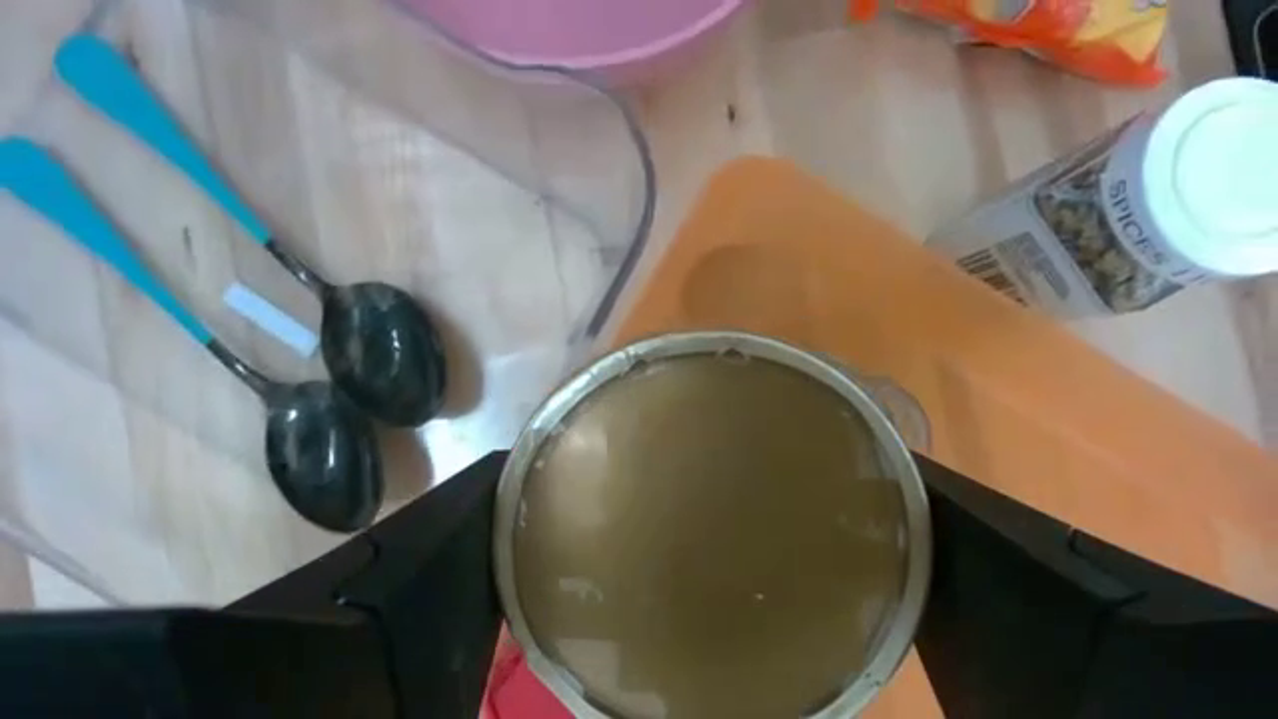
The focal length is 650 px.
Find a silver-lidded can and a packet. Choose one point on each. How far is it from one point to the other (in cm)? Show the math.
Silver-lidded can: pixel (711, 546), depth ≈ 8.8 cm
Packet: pixel (1093, 36), depth ≈ 22.9 cm
Difference across the image ≈ 20.8 cm
Depth difference = 22.9 - 8.8 = 14.1 cm
Straight-line distance = √(difference across the image² + depth difference²) = √(20.8² + 14.1²) = 25.1 cm
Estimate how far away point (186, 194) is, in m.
0.249
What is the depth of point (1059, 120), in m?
0.249
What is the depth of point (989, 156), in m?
0.249
